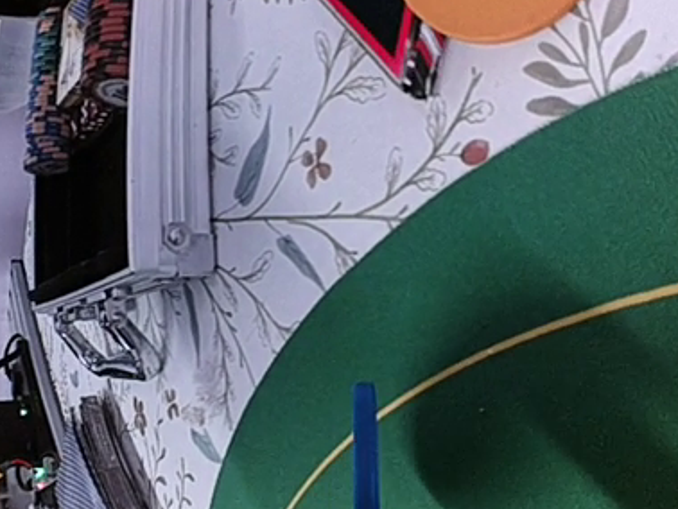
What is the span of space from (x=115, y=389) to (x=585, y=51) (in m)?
0.298

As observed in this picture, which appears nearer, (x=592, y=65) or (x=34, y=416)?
(x=592, y=65)

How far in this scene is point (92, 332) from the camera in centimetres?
35.6

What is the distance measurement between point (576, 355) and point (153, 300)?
0.209 meters

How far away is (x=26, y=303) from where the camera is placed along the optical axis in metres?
0.577

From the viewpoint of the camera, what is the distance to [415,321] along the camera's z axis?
140 mm

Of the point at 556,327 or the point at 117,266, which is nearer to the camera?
the point at 556,327

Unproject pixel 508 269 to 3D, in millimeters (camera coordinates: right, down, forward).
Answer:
(34, 3, 119)

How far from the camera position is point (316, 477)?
169 millimetres

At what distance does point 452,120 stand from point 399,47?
0.068 feet

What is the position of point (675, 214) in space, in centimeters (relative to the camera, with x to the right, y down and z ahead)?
(5.6, -0.6, 9.1)

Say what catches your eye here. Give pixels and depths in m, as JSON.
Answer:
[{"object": "blue SMALL BLIND disc", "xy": [365, 450], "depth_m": 0.103}, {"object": "green mat", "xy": [644, 450], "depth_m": 0.094}]

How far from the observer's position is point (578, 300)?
106 mm

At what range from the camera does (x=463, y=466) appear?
0.127 meters

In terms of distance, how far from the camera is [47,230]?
35.4 centimetres

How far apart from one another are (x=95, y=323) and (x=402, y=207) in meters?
0.265

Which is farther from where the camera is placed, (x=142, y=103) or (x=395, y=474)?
(x=142, y=103)

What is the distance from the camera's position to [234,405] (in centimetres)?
21.2
